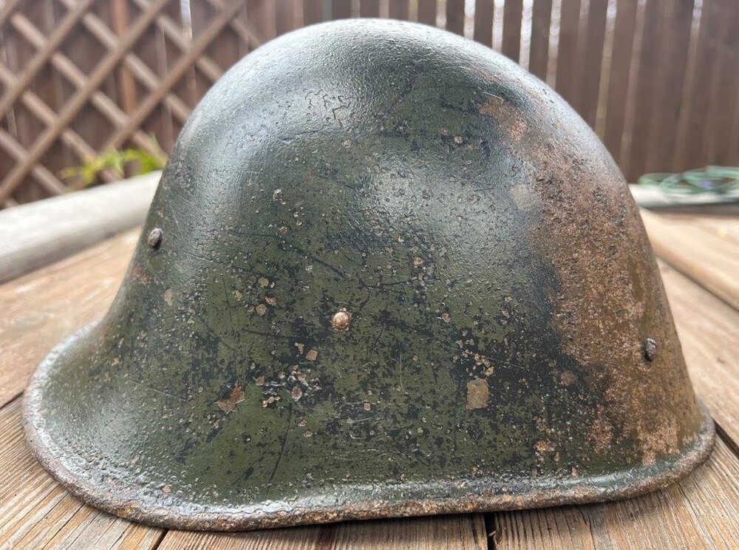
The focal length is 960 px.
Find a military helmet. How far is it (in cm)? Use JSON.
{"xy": [376, 304], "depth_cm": 39.0}
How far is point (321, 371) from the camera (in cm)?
39.0
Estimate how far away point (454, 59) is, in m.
0.40
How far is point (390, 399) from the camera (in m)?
0.39
